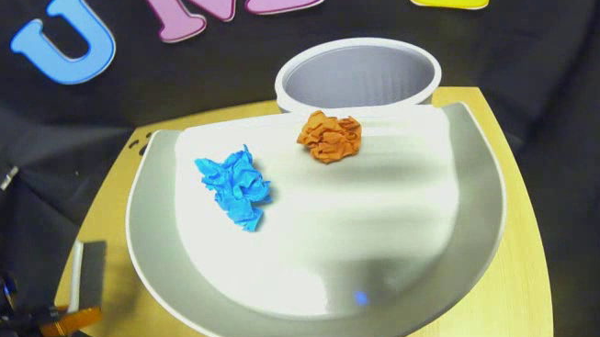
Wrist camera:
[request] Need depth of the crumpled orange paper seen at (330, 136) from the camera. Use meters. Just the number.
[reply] 0.155
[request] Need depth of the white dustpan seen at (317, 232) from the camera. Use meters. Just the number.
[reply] 0.150
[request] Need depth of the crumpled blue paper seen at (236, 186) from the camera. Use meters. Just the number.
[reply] 0.154
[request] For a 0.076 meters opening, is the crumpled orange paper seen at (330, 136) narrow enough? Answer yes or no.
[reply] yes
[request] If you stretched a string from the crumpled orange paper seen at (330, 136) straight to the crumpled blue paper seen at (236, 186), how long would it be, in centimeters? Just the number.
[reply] 5.9
